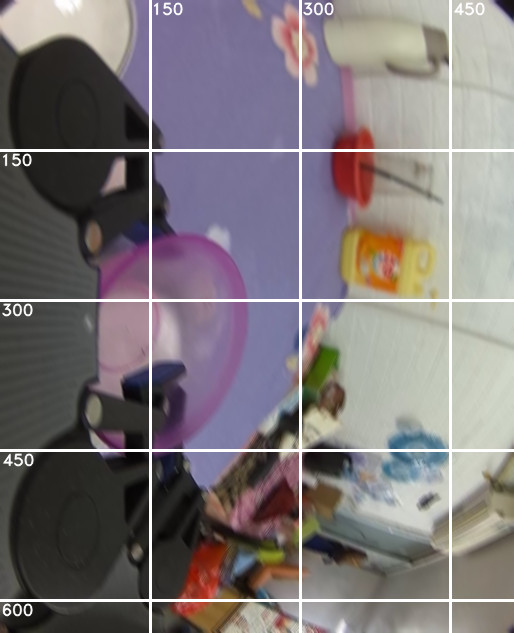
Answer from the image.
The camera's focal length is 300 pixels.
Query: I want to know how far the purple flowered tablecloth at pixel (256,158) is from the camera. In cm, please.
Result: 32.2cm from the camera.
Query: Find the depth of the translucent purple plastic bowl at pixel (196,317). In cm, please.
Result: Depth: 17.5cm.
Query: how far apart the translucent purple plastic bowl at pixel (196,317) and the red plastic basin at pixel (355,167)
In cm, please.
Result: Approximately 48.3cm.
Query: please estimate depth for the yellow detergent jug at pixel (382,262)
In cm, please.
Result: 65.1cm from the camera.
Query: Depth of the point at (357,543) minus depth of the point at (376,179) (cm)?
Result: by 160.9cm
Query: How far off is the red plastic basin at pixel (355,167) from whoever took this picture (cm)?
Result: The red plastic basin at pixel (355,167) sits about 47.8cm away.
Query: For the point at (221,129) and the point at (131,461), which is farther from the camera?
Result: Looks like the point at (221,129).
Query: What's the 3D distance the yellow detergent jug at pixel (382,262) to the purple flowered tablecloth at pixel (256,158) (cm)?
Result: ~45.5cm
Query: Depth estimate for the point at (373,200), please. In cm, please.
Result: About 67.6cm from the camera.
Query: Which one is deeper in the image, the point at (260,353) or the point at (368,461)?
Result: Farther: the point at (368,461)
